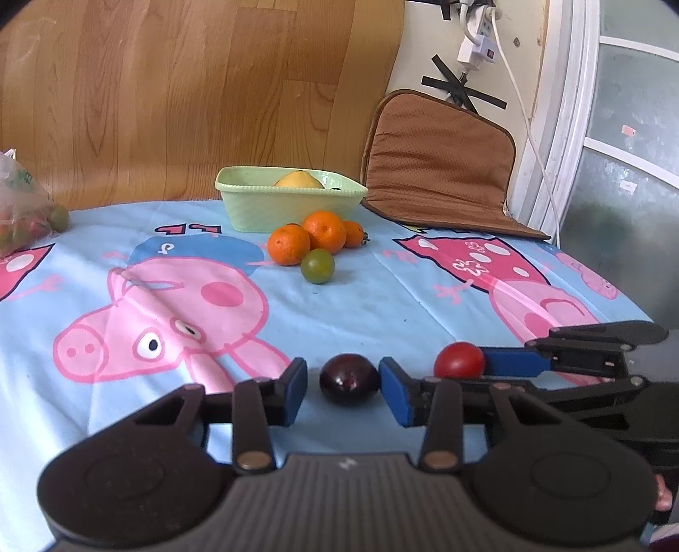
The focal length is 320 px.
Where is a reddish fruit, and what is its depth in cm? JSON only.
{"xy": [463, 361], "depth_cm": 16.2}
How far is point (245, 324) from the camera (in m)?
0.191
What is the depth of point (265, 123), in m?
0.435
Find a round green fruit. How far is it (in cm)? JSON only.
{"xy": [319, 263], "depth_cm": 23.9}
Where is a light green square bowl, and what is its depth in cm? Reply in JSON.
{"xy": [255, 206], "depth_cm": 30.3}
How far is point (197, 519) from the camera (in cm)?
3.8
